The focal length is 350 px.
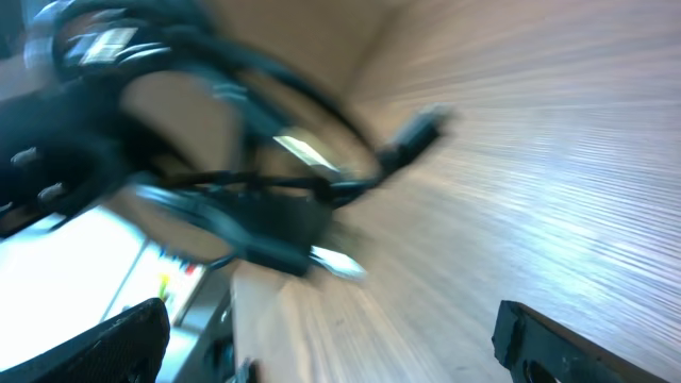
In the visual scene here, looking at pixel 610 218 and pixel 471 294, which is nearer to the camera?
pixel 610 218

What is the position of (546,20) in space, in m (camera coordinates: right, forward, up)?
(0.214, 0.349, 0.174)

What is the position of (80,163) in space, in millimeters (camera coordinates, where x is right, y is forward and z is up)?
(-125, 167, 14)

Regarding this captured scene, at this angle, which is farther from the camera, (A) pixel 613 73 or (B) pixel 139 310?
(A) pixel 613 73

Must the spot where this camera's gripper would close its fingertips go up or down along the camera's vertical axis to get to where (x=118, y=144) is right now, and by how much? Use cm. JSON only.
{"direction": "up", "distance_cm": 5.6}

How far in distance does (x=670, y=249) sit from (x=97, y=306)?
2746 millimetres

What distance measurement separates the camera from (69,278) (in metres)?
2.13

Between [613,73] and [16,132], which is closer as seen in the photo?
[16,132]

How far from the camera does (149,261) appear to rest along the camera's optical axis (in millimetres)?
2184

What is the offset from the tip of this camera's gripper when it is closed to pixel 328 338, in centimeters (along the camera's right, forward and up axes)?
(-1.0, 30.1, -13.5)

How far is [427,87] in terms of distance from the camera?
49.4 cm

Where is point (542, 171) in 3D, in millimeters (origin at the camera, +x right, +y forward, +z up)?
(159, 266, 15)

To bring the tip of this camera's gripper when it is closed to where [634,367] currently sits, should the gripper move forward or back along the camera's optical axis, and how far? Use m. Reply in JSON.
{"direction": "back", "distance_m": 0.033}

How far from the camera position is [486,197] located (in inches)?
11.86

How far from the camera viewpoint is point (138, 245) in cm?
221.4

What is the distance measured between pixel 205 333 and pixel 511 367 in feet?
8.62

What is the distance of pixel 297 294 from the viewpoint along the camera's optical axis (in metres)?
0.52

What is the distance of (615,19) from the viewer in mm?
278

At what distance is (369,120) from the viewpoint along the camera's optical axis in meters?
0.62

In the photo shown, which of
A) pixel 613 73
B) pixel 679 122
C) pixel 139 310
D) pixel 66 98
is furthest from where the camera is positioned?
pixel 613 73

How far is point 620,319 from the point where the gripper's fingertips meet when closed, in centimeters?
17.8

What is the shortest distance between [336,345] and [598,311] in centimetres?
25.9

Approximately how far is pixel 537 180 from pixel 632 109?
0.241 ft

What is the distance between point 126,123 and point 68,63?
34 mm

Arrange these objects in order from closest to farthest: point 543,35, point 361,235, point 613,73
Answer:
point 613,73, point 543,35, point 361,235

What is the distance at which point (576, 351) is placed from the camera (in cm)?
6.7

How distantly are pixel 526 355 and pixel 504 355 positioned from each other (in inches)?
0.43
